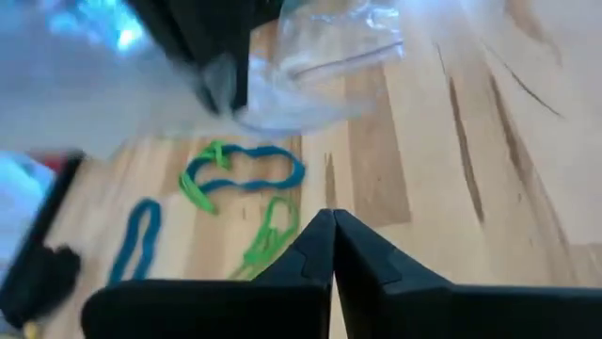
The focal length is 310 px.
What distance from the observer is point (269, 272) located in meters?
0.063

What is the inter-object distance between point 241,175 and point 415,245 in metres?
0.198

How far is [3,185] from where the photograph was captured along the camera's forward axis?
3.534 ft

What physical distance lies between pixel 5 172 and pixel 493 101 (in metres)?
1.495

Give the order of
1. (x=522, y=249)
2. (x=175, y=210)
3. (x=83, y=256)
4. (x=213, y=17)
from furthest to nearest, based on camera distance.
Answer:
(x=83, y=256) > (x=175, y=210) > (x=522, y=249) > (x=213, y=17)

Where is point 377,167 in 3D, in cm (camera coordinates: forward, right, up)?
(27.0, 6.5, 0.4)

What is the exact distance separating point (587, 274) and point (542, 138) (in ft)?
0.314

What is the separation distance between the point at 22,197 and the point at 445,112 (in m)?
1.458

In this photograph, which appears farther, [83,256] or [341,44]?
[83,256]

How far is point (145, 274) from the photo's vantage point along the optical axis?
33.1cm

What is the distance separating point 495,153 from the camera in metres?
0.230

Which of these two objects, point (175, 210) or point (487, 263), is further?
point (175, 210)

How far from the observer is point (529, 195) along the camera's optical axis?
20.6 cm

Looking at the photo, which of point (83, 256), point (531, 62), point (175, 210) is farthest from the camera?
point (83, 256)

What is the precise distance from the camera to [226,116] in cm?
12.2

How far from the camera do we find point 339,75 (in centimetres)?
34.8

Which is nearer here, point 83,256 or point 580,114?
point 580,114

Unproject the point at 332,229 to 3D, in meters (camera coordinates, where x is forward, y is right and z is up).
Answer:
(0.086, 0.008, -0.016)

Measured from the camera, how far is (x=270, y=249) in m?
0.277

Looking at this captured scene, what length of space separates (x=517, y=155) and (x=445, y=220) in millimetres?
72

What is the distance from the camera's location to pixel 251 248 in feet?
0.940

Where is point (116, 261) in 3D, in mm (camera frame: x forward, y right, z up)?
(361, -225, -107)

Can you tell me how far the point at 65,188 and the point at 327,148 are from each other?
480 millimetres
